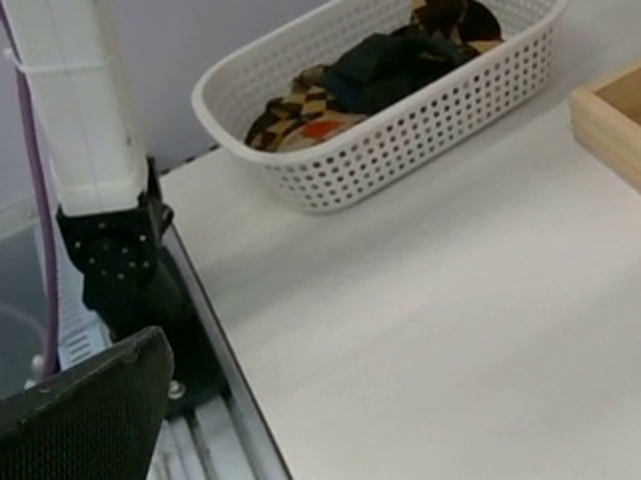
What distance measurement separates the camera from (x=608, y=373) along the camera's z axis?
49.7cm

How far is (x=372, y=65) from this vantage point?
757 mm

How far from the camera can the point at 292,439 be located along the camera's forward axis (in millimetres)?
548

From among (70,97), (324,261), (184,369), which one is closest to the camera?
(70,97)

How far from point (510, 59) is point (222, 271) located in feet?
1.04

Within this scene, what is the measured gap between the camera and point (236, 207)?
77.5cm

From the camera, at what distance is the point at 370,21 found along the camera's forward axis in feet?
2.81

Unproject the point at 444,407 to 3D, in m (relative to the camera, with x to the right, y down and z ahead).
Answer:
(0.084, 0.113, 0.523)

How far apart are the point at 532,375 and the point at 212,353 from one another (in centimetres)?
25.1

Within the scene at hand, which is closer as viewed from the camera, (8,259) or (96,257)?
(96,257)

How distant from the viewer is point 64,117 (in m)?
0.50

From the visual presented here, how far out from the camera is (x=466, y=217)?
0.65m

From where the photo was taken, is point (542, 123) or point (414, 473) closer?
point (414, 473)

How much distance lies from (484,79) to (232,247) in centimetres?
27.3

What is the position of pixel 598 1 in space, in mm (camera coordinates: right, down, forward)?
(312, -270, 846)

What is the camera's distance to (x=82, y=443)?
0.377 feet

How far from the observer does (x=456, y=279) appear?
60.5cm

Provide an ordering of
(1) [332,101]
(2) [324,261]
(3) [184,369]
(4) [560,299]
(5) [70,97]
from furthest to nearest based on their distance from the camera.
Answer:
(1) [332,101], (2) [324,261], (3) [184,369], (4) [560,299], (5) [70,97]

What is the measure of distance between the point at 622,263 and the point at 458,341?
0.14 metres

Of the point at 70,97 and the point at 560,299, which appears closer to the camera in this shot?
the point at 70,97

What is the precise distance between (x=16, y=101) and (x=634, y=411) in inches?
26.45

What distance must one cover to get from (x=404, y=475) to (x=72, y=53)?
1.068 ft

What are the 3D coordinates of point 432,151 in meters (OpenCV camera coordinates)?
(0.104, -0.082, 0.715)
